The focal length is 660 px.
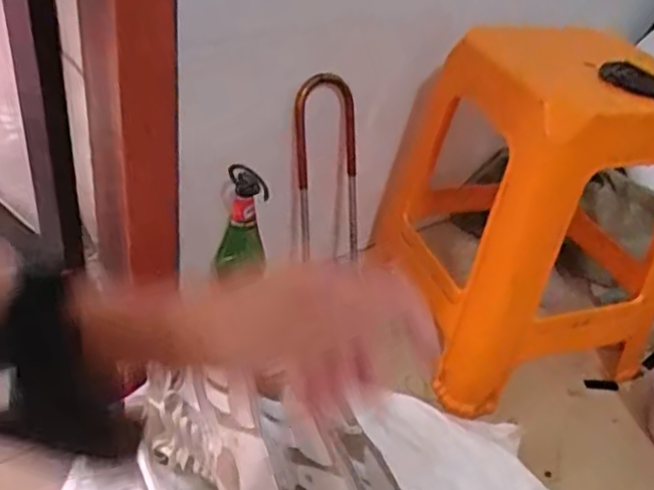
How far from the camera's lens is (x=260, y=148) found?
1167 millimetres

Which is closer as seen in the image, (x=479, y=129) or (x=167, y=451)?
(x=167, y=451)

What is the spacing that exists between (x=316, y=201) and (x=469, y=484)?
26.48 inches

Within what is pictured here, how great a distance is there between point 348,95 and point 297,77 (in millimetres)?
85

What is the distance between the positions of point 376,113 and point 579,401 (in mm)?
636

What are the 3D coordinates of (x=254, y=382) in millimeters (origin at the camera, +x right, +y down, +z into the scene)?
(-68, 129, 622)

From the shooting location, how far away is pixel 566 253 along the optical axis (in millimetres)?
1267

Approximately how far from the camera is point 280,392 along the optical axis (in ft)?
2.045

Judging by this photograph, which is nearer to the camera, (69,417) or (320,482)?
(69,417)

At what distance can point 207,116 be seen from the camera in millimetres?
1021

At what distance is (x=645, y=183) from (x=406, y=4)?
1.740 ft

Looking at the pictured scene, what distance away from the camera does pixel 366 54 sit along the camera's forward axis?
3.769 ft

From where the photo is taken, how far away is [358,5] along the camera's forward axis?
3.307 ft

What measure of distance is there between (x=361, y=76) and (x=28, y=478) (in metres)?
0.812

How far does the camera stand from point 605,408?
3.369 ft

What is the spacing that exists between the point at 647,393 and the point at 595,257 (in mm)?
290

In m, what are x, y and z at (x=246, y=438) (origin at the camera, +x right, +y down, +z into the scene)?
(-0.073, 0.176, 0.602)

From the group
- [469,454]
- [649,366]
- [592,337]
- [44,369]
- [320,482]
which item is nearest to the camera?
[44,369]

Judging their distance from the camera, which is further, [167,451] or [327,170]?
[327,170]

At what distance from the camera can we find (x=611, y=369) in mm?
1070

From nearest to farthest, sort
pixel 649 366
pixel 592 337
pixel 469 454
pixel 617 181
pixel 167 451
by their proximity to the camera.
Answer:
1. pixel 167 451
2. pixel 469 454
3. pixel 592 337
4. pixel 649 366
5. pixel 617 181

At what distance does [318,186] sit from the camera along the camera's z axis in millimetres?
1265

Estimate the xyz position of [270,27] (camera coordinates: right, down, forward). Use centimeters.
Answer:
(-7.3, -28.2, 85.7)
